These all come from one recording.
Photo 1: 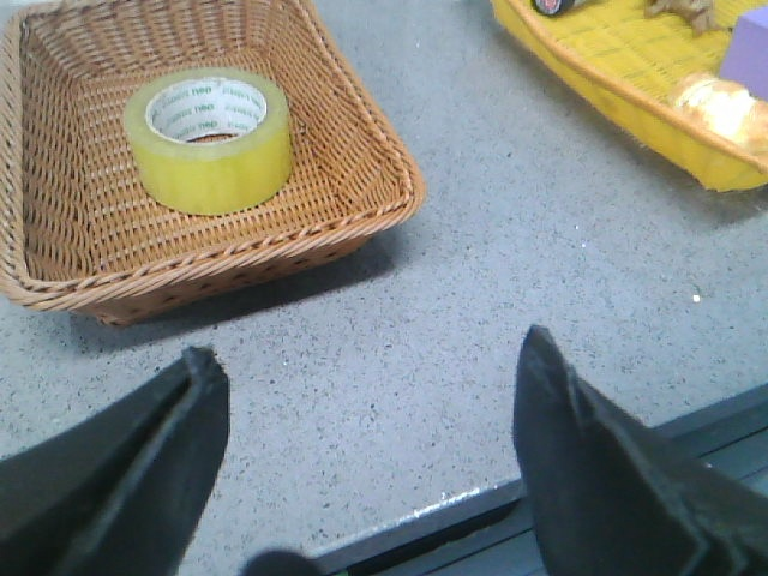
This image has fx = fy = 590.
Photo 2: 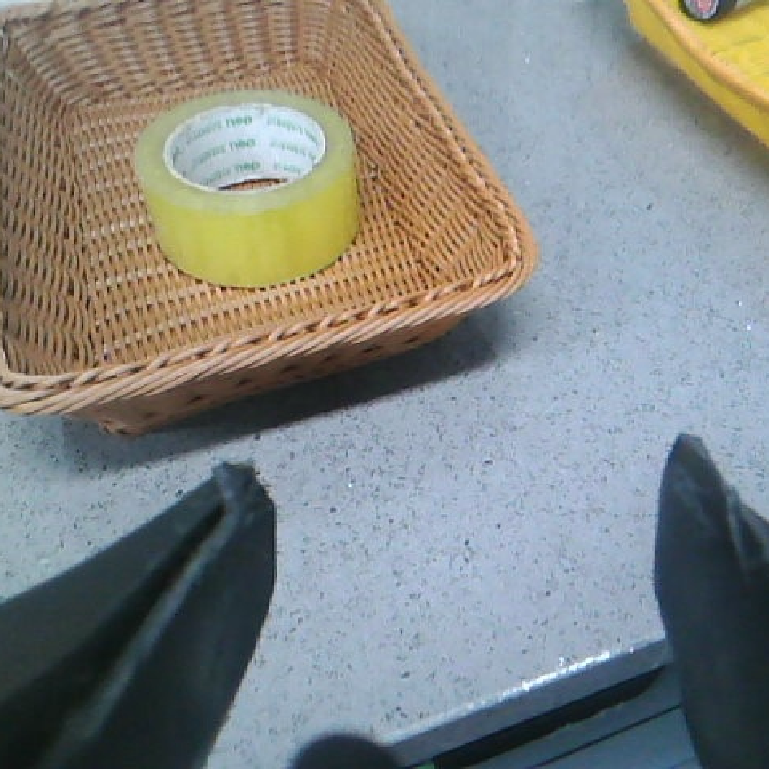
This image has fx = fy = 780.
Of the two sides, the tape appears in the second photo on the left.
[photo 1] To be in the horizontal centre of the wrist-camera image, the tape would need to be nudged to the right.
